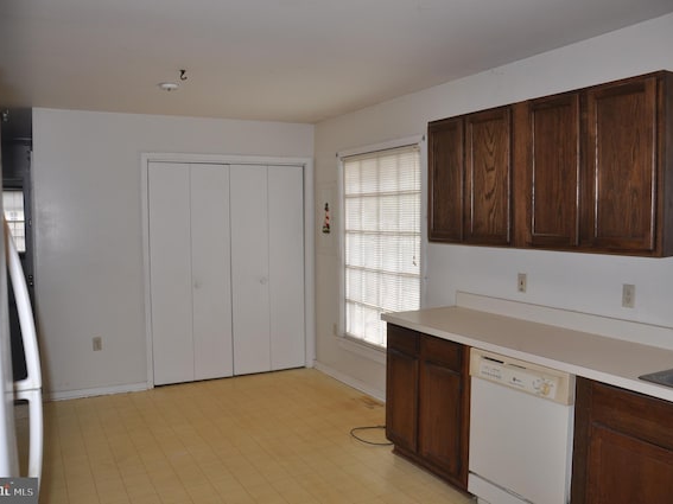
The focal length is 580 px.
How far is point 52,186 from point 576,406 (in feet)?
14.1

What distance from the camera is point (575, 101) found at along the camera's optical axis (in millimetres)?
2699

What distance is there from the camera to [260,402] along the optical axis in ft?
15.7

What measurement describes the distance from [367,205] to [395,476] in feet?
7.37

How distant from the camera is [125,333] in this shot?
16.8 feet

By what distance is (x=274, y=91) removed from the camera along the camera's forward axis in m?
4.18

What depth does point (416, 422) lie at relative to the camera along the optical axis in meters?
3.43

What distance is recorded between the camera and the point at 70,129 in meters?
4.85

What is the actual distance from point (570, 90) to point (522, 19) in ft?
1.52

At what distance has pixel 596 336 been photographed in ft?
9.66

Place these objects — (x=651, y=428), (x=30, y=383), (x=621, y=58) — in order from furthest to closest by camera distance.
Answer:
(x=621, y=58)
(x=651, y=428)
(x=30, y=383)

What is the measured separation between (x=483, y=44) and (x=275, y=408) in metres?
3.11

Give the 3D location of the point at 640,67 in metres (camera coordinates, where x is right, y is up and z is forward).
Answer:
(1.43, 0.87, 2.74)

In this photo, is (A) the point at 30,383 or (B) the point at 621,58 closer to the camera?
(A) the point at 30,383

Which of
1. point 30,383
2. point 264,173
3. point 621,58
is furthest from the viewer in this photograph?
point 264,173

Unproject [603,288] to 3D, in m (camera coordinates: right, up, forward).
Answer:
(1.35, -0.19, 2.94)

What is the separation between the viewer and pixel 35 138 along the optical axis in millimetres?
4736

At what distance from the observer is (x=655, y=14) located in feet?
8.52

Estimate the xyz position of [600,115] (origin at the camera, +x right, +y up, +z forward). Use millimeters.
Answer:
(1181, 612, 2599)

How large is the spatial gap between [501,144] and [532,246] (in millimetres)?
586

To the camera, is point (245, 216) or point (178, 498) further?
point (245, 216)

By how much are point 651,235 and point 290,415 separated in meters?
2.97

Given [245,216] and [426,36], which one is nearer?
[426,36]
